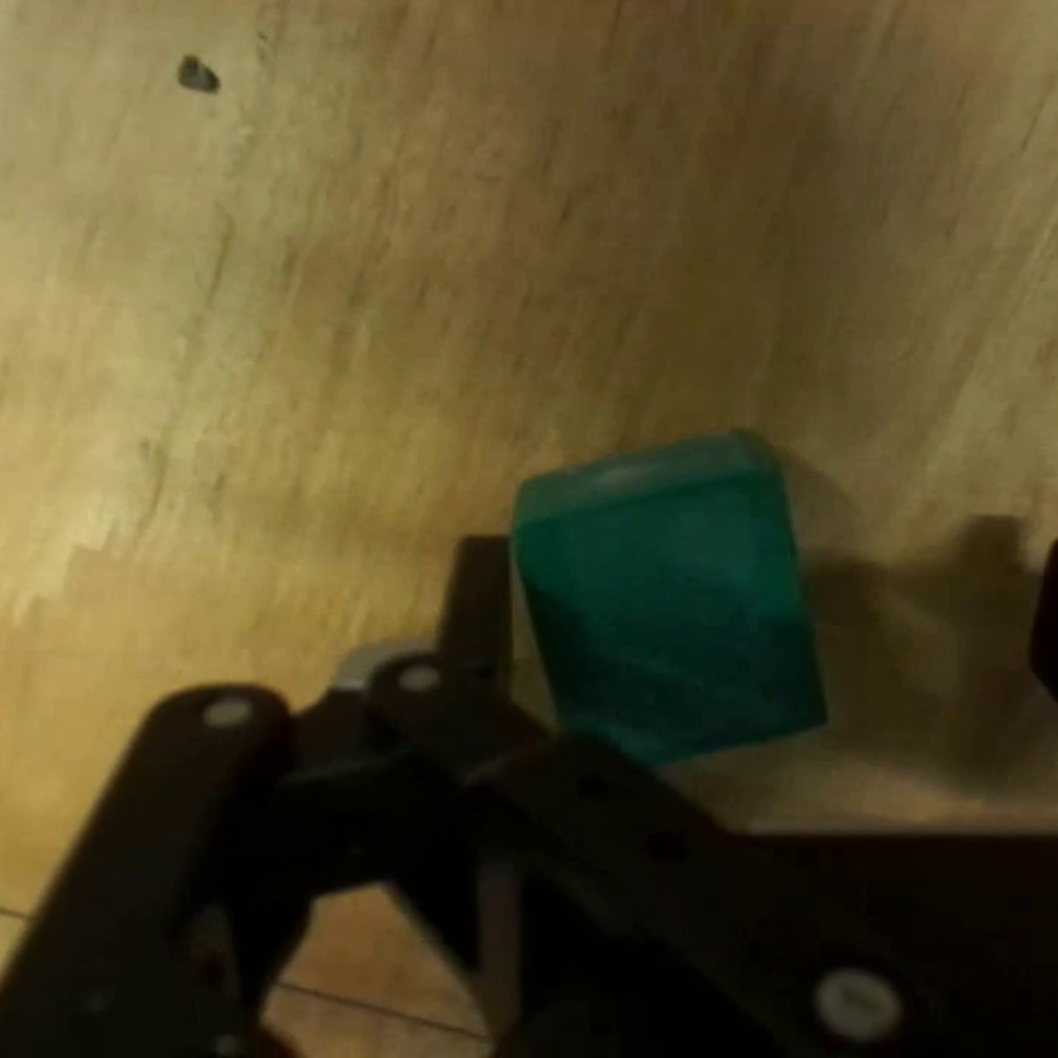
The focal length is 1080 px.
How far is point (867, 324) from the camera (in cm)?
16.9
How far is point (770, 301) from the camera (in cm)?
16.8
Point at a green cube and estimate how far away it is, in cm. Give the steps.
Location: (667, 603)
Edges: (534, 635), (804, 574)
Size in pixels = √((804 - 534)² + (635 - 574)²) = 277 px
Physical size ≈ 3.8 cm
Depth = focal length × physical size / size in pixels = 1080 × 3.8 / 277 = 14.8 cm
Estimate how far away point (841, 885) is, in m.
0.088
